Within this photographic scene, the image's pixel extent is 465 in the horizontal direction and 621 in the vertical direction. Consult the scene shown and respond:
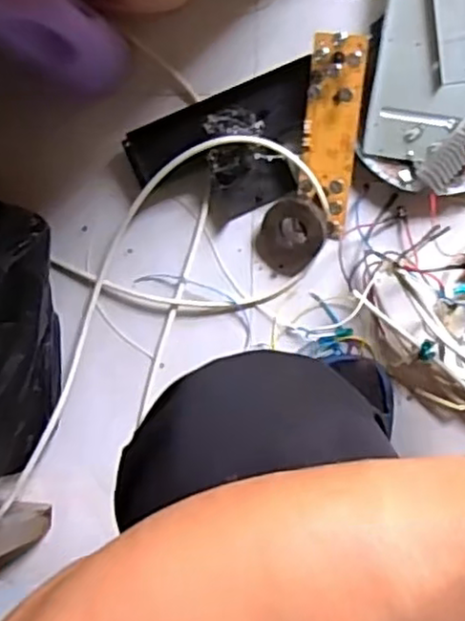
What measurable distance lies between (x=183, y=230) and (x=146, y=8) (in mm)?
235

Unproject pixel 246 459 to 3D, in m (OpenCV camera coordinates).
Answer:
(0.006, 0.056, 0.265)

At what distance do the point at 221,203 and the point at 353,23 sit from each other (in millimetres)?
237

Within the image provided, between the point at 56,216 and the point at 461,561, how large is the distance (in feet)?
2.107

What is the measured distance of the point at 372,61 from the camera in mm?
671

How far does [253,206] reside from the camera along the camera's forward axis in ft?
2.362

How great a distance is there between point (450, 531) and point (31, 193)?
2.142ft

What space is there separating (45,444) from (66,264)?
19.1 cm

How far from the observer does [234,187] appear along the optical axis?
71.5 centimetres

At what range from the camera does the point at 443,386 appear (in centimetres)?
69.0

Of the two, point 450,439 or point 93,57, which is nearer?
point 93,57

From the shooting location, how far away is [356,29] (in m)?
0.684

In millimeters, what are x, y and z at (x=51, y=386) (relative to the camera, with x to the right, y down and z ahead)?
(-189, 77, 734)

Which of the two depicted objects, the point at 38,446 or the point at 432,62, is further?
the point at 38,446

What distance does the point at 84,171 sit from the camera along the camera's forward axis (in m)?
0.758

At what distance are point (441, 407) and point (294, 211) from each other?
0.845 feet

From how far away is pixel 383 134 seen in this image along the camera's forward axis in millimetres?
684

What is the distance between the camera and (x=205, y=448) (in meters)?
0.272

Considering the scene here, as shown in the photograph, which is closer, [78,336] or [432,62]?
[432,62]

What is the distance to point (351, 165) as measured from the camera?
2.222 ft

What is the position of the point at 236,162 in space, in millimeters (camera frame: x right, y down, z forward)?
(4, -153, 683)
